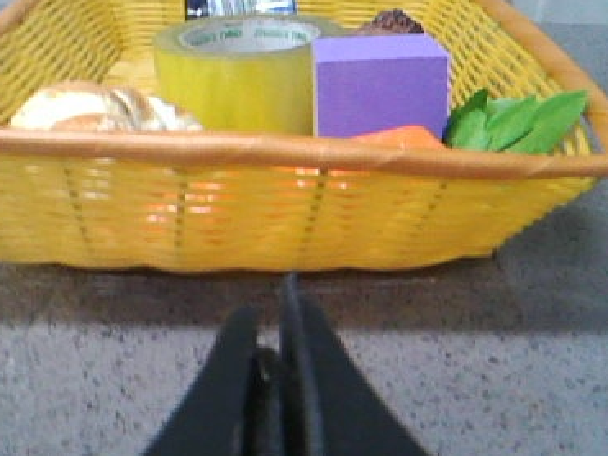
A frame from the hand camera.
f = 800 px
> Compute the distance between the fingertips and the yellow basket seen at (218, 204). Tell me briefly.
Distance from the fingertips to the yellow basket: 15.5 cm.
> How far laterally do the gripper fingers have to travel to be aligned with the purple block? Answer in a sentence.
The horizontal offset in the image from the tool tip to the purple block is 4.9 cm to the right.
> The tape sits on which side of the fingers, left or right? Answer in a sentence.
The tape is positioned to the gripper's left.
